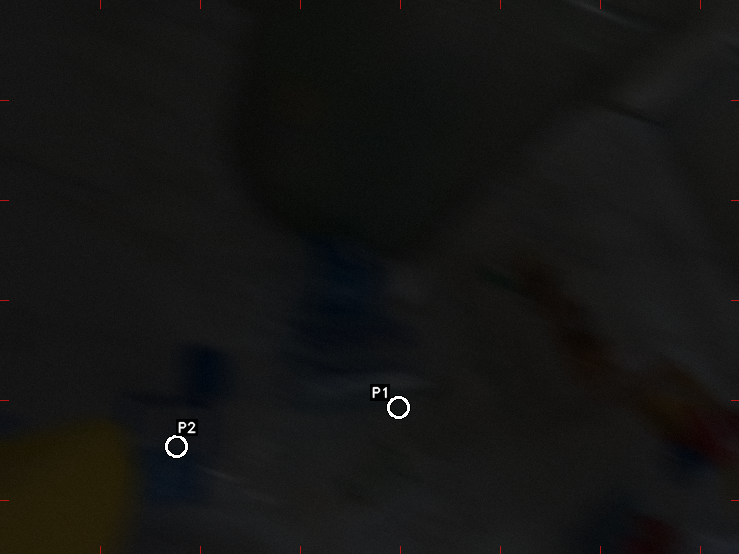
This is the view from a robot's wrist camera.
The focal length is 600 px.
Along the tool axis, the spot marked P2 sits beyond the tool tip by 150 millimeters.
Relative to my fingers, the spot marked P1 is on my left.
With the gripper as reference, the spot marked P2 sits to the left.
